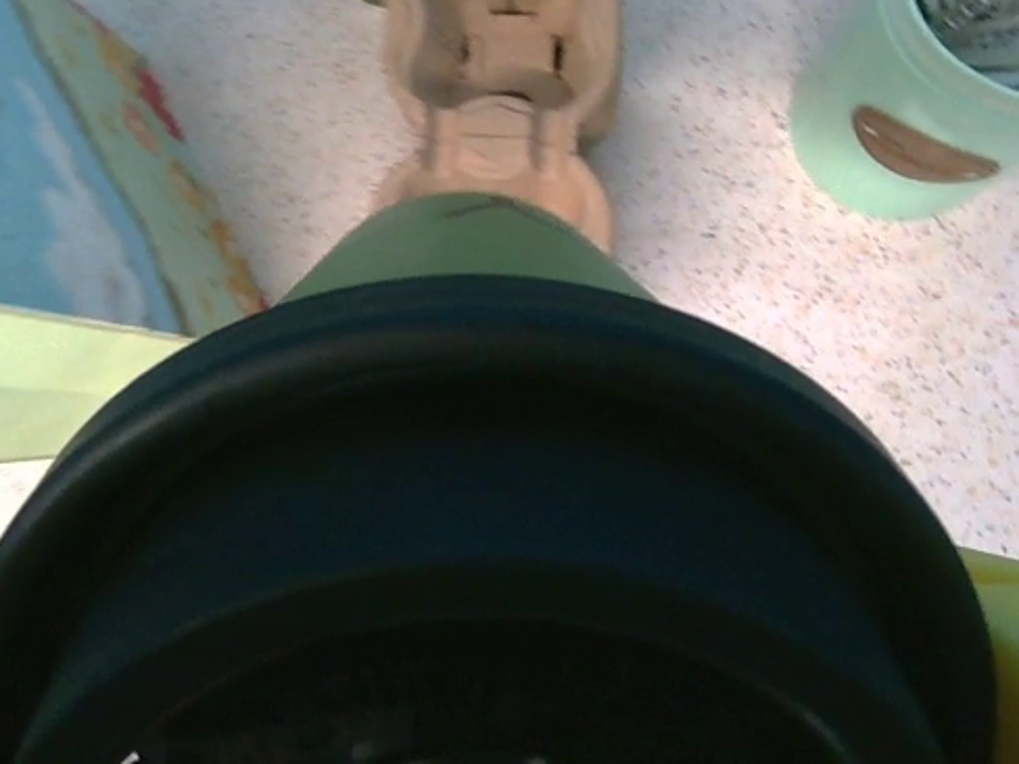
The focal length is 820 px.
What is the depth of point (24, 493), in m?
0.459
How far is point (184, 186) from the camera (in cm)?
43.1
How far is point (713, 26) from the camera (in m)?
0.442
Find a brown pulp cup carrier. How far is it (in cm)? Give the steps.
Position in the image: (504, 24)
Edge pixels: (389, 73), (616, 84)
Size in pixels = sqrt((616 - 389)^2 + (84 - 73)^2) = 227 px
Real size ≈ 10.1 cm
Depth = focal length * real size / size in pixels = 820 * 10.1 / 227 = 36.5 cm
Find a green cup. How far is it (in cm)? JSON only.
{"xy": [903, 132], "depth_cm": 32.1}
